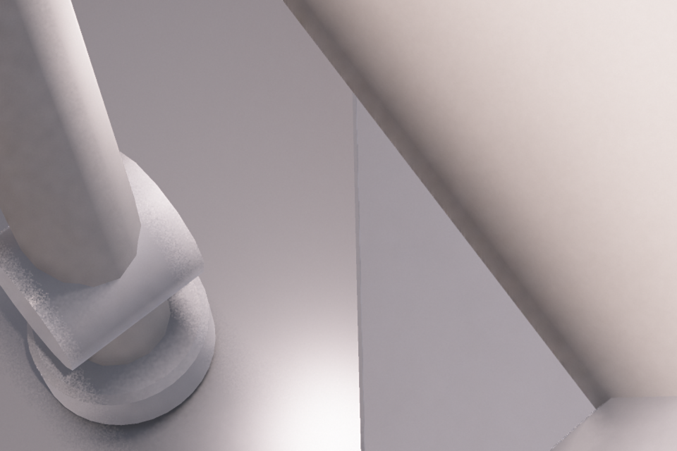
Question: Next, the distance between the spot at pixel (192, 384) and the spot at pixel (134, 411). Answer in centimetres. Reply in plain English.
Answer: roughly 3.4 centimetres

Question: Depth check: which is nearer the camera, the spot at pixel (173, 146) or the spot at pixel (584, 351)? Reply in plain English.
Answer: It looks like the spot at pixel (584, 351) is nearer.

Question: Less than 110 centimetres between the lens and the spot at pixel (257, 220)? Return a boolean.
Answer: True

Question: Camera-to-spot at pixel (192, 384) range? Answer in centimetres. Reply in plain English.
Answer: Estimated at 72.2 centimetres.

